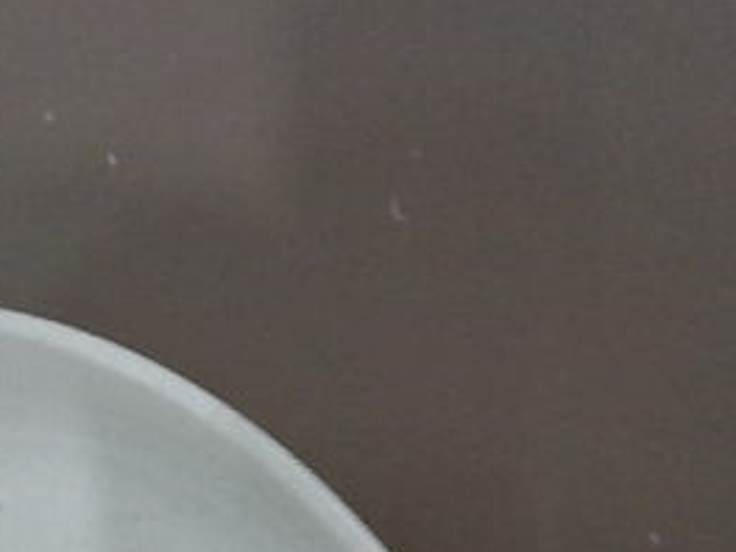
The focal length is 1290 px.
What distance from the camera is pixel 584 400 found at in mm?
193

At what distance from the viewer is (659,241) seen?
0.189 meters

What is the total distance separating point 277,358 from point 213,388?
1.3 centimetres

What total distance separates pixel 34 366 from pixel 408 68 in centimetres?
7.3

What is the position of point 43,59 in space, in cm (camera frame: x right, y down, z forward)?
(-5.5, -3.6, 23.1)

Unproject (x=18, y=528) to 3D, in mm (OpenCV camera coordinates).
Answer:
(-55, 40, 206)

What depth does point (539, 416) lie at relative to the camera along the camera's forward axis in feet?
0.640

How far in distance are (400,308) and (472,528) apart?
1.44 inches

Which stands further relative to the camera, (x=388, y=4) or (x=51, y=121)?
(x=51, y=121)

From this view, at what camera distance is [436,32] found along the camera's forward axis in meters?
0.204

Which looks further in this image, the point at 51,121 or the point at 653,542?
the point at 51,121

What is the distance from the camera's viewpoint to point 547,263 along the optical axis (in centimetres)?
19.6

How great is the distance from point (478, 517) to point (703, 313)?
0.047m

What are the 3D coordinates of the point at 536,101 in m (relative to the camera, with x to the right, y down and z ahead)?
(0.026, -0.026, 0.197)

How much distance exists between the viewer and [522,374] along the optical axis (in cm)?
19.7

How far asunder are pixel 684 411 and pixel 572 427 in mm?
17

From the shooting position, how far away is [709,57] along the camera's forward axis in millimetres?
188

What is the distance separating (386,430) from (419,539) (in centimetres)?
1.8

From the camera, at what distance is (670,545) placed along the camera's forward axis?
18.7 centimetres

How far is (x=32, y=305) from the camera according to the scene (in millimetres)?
231
